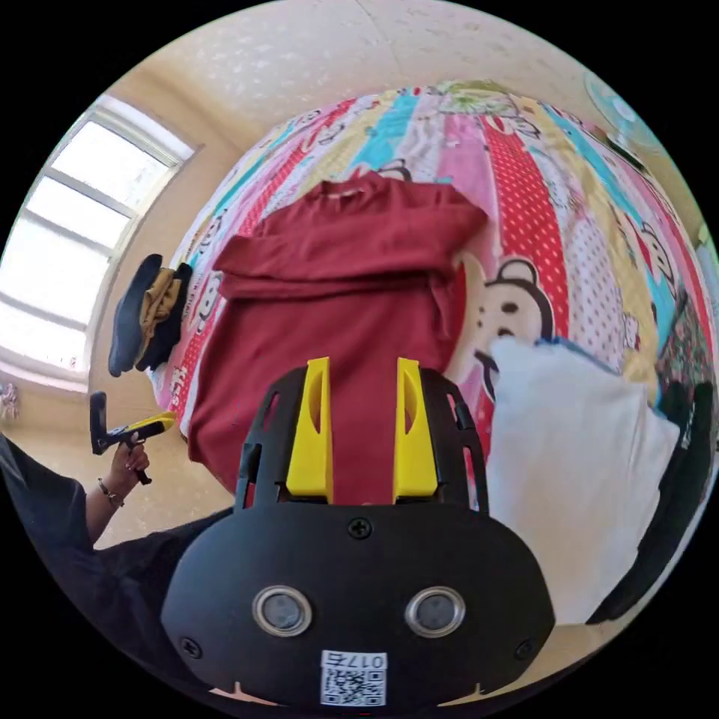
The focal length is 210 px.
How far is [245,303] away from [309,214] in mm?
206

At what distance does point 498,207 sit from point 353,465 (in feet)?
1.339

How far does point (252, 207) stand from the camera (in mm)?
445

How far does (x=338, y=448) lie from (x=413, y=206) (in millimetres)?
351

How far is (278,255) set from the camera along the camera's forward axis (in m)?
0.324

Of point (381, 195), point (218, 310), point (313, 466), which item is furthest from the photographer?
point (218, 310)

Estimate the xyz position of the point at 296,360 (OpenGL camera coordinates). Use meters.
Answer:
(-0.086, 0.010, -0.281)

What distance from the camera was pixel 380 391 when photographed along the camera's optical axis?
0.785ft

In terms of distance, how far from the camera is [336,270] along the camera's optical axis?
28.3cm

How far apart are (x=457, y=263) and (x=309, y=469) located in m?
0.275

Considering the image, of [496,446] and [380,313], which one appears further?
[380,313]

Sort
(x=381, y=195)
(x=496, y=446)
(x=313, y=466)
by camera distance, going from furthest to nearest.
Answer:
(x=381, y=195), (x=496, y=446), (x=313, y=466)

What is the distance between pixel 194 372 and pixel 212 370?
0.348 feet

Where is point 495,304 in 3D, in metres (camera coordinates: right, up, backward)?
(0.156, 0.073, -0.205)

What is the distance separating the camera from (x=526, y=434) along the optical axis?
0.120 m

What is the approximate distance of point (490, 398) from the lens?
19.3cm

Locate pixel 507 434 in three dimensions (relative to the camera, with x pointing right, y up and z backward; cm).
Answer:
(11.6, -5.2, -13.6)

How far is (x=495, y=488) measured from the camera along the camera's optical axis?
0.423 feet

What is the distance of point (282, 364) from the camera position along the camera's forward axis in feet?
0.942

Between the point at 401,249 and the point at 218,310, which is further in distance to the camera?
the point at 218,310

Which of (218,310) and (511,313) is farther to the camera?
(218,310)

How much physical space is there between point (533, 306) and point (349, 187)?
0.369 meters

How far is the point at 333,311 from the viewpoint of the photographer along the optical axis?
27.6cm
